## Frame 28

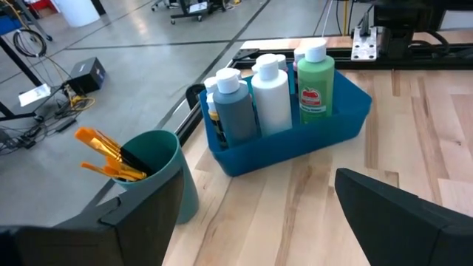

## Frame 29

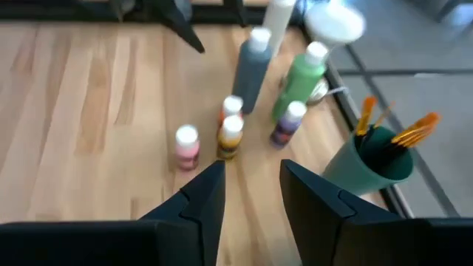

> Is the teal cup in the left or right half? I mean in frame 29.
Right
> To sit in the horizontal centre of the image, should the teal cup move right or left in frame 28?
Right
